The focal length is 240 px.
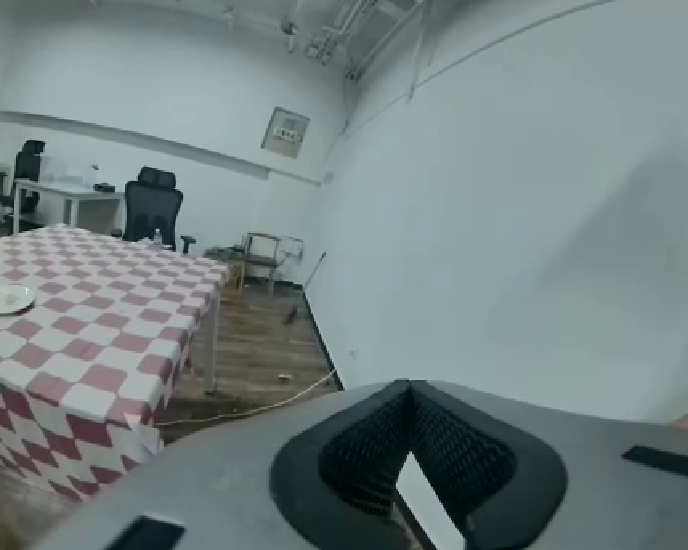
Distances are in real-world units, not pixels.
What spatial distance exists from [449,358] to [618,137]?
0.844 meters

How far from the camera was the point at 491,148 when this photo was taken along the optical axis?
0.710 meters

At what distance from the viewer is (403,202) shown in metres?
1.248

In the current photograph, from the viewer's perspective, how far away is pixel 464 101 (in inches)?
34.56

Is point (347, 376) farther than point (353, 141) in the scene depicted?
No

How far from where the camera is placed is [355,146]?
2.305 m

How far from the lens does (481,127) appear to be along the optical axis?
0.764 metres

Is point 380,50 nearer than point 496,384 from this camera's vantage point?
No

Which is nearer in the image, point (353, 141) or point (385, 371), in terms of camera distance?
point (385, 371)

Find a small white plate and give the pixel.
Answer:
[7, 300]

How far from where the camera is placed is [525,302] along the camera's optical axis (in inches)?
21.09

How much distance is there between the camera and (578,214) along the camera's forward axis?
41.2 cm

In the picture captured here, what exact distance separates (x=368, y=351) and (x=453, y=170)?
1.025 meters

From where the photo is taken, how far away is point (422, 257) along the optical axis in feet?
3.323

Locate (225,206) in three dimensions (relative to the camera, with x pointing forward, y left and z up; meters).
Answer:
(2.876, 1.457, 0.807)

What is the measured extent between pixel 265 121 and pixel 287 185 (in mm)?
836

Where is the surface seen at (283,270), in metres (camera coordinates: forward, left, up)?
(3.312, 0.814, 0.061)

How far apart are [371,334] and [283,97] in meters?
2.981

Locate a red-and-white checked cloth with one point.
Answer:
[47,319]
